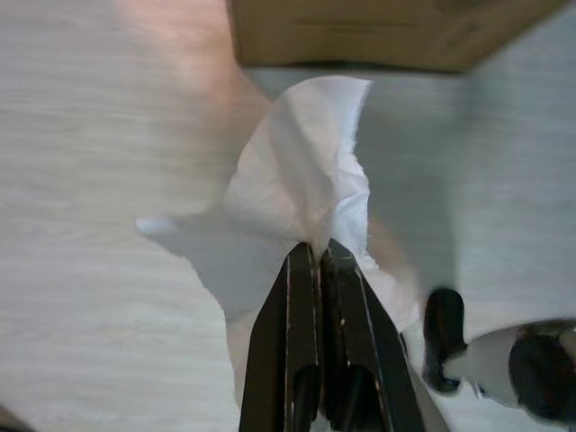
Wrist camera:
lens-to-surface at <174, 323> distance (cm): 58.6
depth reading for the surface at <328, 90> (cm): 11.9
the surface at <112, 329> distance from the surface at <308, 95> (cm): 59.9
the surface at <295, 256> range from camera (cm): 9.1
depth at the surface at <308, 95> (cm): 11.6
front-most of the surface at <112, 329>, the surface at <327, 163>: surface at <327, 163>
